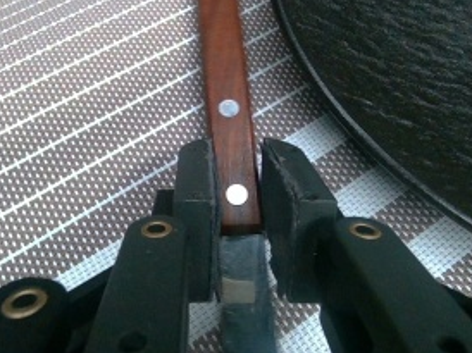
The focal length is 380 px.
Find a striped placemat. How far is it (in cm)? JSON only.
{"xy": [45, 114], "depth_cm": 12.4}
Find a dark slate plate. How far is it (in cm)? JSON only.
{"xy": [426, 28], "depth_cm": 12.4}
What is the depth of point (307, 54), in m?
0.10
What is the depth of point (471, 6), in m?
0.13
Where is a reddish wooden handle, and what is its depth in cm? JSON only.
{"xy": [221, 35], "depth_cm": 10.4}
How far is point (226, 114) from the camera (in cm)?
9.6
